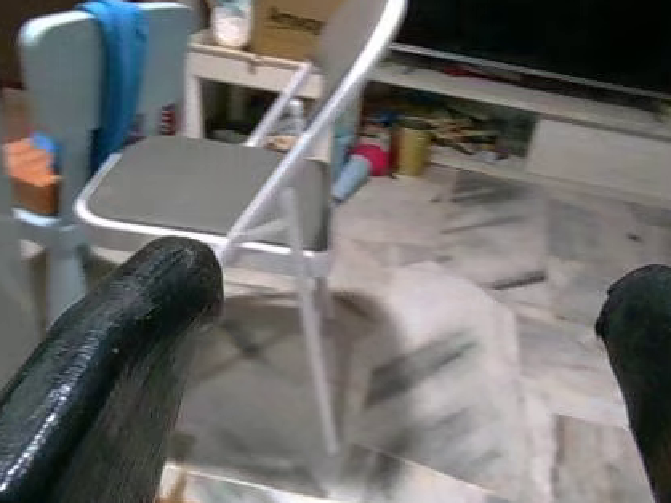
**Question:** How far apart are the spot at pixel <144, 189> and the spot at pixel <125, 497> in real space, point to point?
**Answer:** ~40.2 in

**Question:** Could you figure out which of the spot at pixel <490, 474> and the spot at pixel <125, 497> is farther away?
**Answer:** the spot at pixel <490, 474>

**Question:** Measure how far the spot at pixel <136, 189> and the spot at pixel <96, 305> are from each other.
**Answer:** ~40.0 in

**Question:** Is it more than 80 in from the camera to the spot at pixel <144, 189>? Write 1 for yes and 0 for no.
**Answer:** 0

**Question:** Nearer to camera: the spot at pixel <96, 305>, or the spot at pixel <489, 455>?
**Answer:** the spot at pixel <96, 305>

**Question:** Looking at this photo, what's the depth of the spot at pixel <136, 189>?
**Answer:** ~41.1 in

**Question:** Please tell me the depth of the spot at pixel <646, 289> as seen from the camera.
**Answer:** ~3.5 in

